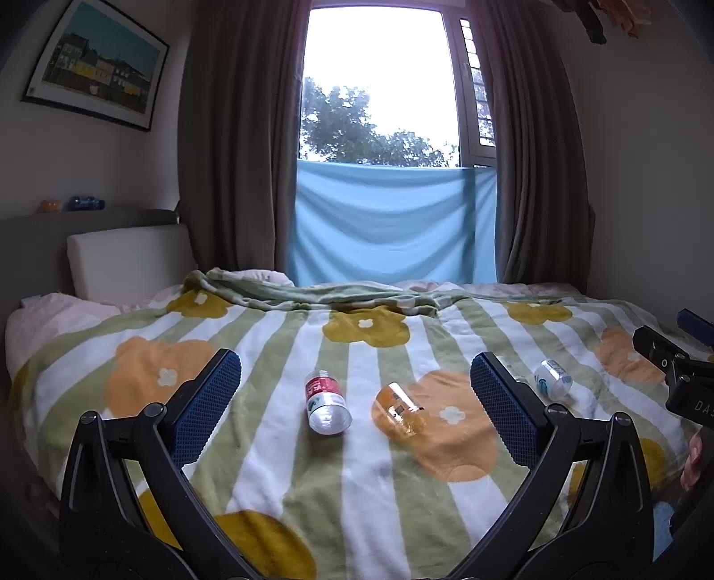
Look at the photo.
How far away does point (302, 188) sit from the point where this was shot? 125.3 cm.
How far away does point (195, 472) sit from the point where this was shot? 25.2 cm.
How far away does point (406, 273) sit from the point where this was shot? 137.1 cm.
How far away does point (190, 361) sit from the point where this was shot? 48.4 cm.
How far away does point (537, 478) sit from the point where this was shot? 4.1 cm.
